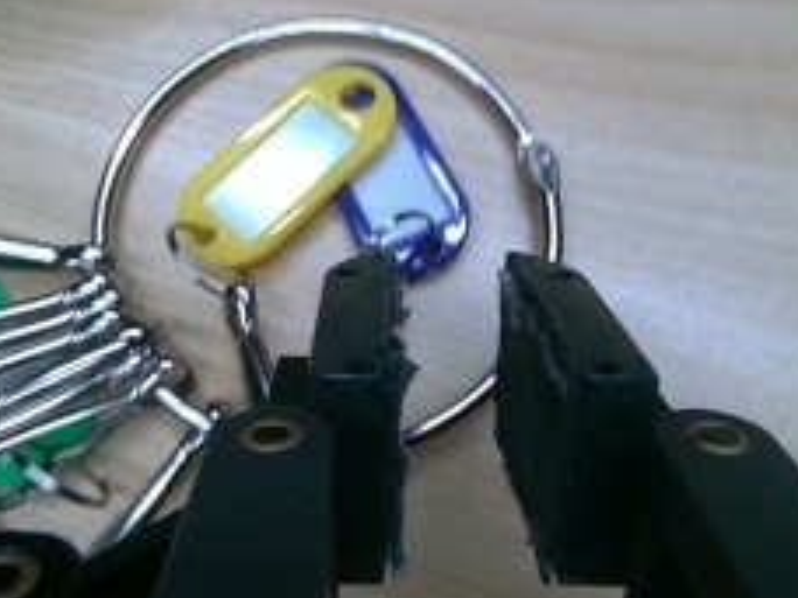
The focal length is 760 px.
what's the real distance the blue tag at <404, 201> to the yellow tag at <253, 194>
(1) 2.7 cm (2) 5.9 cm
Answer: (1) 2.7 cm
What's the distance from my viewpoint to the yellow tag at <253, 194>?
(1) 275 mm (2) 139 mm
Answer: (2) 139 mm
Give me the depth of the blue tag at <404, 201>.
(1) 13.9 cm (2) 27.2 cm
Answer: (1) 13.9 cm
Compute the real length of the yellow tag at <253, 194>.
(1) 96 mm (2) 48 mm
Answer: (2) 48 mm
